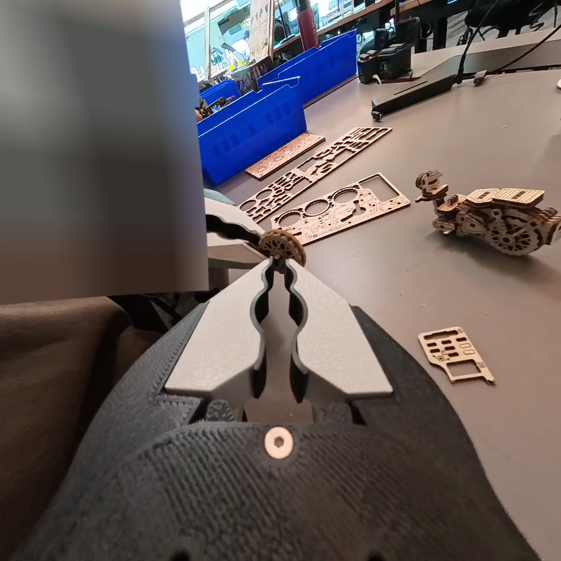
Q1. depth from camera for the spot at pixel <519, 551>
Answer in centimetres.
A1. 4.0 centimetres

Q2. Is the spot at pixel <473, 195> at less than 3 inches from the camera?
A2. nope

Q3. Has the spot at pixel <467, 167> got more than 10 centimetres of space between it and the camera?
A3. yep

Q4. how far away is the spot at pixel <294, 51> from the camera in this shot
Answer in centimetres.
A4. 349.3 centimetres

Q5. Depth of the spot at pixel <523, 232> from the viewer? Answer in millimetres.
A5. 167 millimetres

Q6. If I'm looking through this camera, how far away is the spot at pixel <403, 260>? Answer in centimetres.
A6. 22.2 centimetres

